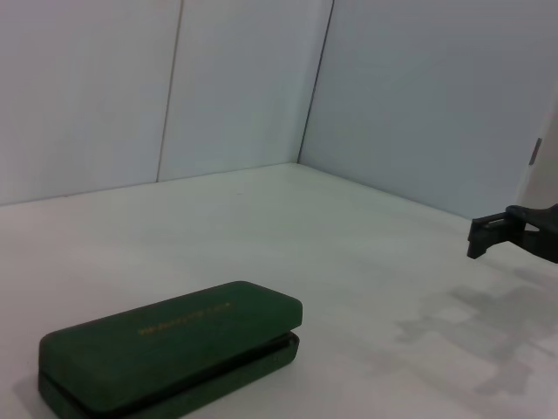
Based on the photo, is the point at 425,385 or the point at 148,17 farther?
the point at 148,17

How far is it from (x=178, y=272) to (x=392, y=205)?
0.491 metres

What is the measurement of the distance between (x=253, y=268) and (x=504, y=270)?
346 mm

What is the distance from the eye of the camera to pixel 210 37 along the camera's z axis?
2.266 ft

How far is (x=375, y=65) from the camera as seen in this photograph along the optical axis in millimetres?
921

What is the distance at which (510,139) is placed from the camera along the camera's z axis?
829 millimetres

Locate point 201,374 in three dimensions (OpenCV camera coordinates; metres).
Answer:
(-0.042, 0.095, 0.311)

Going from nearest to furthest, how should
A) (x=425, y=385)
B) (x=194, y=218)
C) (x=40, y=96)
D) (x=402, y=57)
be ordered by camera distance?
(x=425, y=385)
(x=40, y=96)
(x=194, y=218)
(x=402, y=57)

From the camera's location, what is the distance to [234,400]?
32.2 cm

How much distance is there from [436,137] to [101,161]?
54.8cm

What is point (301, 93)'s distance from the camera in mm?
948

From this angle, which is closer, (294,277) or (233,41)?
(294,277)

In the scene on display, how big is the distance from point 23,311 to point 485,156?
0.718 m

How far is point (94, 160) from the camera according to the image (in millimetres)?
591

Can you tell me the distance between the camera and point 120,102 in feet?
1.953

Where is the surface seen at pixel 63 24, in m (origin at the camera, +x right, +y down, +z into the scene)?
(-0.198, -0.177, 0.505)

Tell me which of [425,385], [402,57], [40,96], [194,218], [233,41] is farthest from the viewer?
[402,57]

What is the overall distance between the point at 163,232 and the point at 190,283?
0.112m

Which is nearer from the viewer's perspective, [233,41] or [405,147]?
[233,41]

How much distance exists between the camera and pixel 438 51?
34.01 inches

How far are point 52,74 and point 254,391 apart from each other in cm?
36.2

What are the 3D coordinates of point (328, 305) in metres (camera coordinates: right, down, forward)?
(0.049, 0.083, 0.471)

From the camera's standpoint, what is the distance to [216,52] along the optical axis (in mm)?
710
